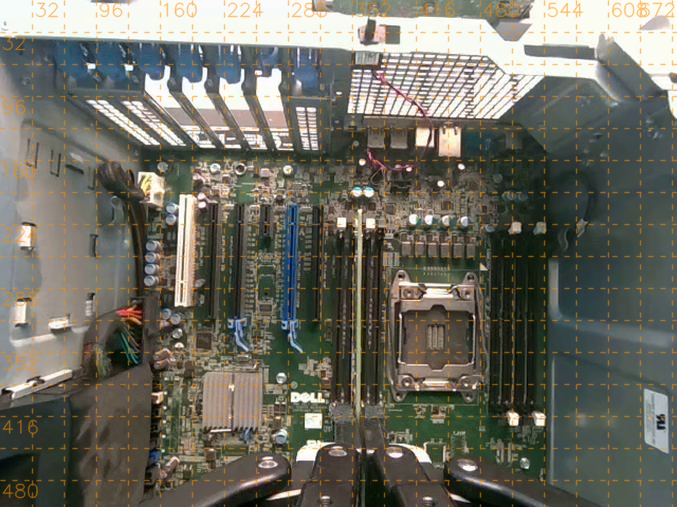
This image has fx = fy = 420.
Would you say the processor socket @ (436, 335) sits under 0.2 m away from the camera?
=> no
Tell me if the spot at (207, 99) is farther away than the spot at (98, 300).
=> no
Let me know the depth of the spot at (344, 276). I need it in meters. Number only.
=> 0.332
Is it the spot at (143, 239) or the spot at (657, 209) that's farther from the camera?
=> spot at (143, 239)
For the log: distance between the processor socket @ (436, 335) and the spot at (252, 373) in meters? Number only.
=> 0.148
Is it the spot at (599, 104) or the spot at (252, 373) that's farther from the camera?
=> spot at (252, 373)
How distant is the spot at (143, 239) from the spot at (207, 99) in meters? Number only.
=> 0.140
